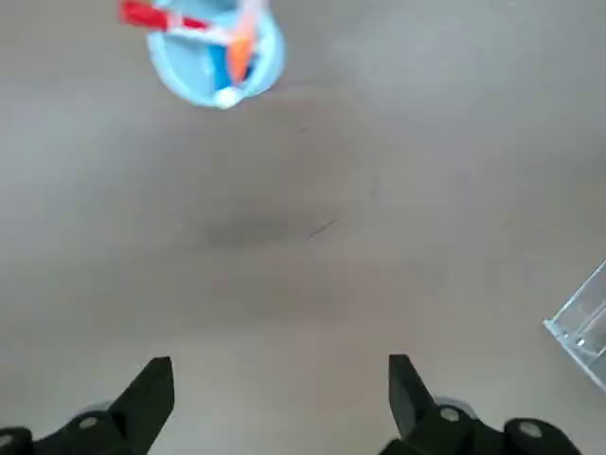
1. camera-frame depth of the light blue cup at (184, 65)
0.300 m
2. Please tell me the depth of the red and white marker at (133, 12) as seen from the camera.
0.239 m
